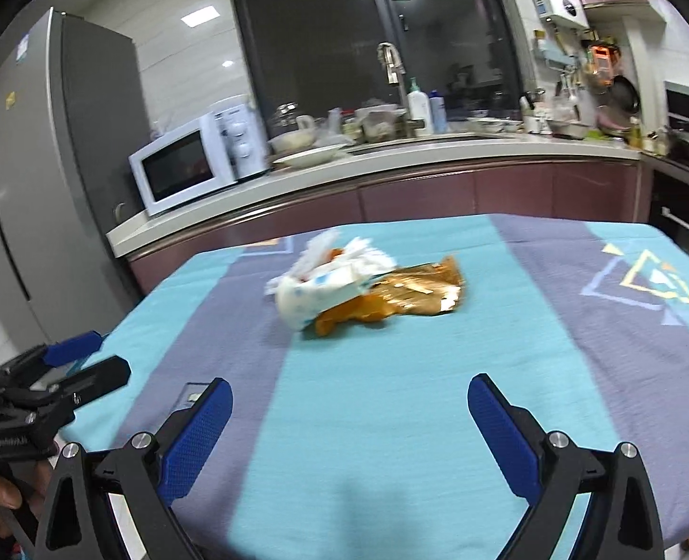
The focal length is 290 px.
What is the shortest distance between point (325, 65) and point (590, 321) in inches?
56.20

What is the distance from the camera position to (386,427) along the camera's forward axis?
0.553ft

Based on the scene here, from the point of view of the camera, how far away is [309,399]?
0.203 metres

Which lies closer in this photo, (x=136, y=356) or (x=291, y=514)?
(x=291, y=514)

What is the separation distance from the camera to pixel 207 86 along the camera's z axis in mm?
977

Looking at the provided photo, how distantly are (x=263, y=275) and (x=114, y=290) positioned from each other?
0.668 meters

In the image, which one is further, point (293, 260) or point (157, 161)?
point (157, 161)

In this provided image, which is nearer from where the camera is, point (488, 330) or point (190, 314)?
point (488, 330)

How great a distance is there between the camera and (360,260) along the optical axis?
332 millimetres

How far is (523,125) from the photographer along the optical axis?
111.8cm

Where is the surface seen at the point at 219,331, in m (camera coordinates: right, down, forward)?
(-0.145, 0.057, 0.310)

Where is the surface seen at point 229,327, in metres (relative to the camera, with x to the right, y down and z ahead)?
(-0.132, 0.053, 0.311)

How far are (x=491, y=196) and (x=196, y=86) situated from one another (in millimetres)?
1277

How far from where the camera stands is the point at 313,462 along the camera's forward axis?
0.156 metres

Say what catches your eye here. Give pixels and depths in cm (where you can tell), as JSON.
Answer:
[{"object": "grey fridge", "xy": [39, 199]}, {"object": "crinkled gold wrapper", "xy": [415, 289], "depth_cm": 26.8}, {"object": "tipped white paper cup", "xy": [316, 294], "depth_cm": 23.6}]

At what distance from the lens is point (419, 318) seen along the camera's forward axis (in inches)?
10.11

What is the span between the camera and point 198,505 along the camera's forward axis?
131 mm

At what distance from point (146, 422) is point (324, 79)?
4.687ft
